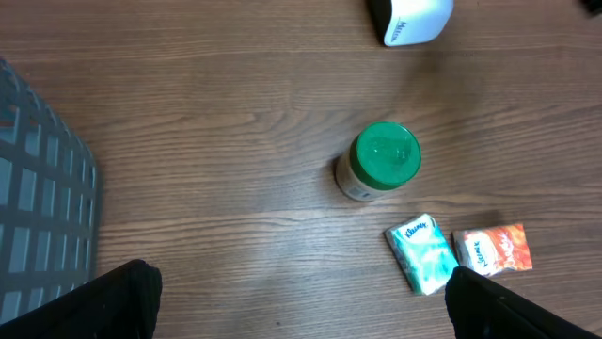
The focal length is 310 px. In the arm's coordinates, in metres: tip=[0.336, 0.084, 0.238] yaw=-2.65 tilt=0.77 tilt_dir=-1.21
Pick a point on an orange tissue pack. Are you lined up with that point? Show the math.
Orange tissue pack: at (492, 249)
Spot straight below the gripper: (271, 270)
Gap right in the picture ~ 0.240 m
Gap up in the picture ~ 0.023 m
Picture right, in the arm's axes = (cos(yaw), sin(yaw)) = (cos(-2.65), sin(-2.65)) = (-0.882, -0.472)
Picture up, in the arm's axes = (-sin(yaw), cos(yaw)) = (0.472, -0.882)
Move = gap right * picture right + gap up * picture up = 0.240 * (-0.882, -0.472) + 0.023 * (0.472, -0.882) = (-0.201, -0.134) m
Target = tip + move = (0.336, 0.084) + (-0.201, -0.134) = (0.135, -0.050) m
Distance to move = sqrt((-0.201)**2 + (-0.134)**2) = 0.242 m
Lined up (within 0.02 m)? 0.242 >= 0.02, so no
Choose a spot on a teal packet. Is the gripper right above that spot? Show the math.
Teal packet: at (420, 249)
Spot straight below the gripper: (271, 270)
Gap right in the picture ~ 0.157 m
Gap up in the picture ~ 0.022 m
Picture right, in the arm's axes = (cos(yaw), sin(yaw)) = (cos(-2.65), sin(-2.65)) = (-0.882, -0.472)
Picture up, in the arm's axes = (-sin(yaw), cos(yaw)) = (0.472, -0.882)
Move = gap right * picture right + gap up * picture up = 0.157 * (-0.882, -0.472) + 0.022 * (0.472, -0.882) = (-0.128, -0.094) m
Target = tip + move = (0.336, 0.084) + (-0.128, -0.094) = (0.208, -0.010) m
Distance to move = sqrt((-0.128)**2 + (-0.094)**2) = 0.159 m
Lined up (within 0.02 m)? 0.159 >= 0.02, so no
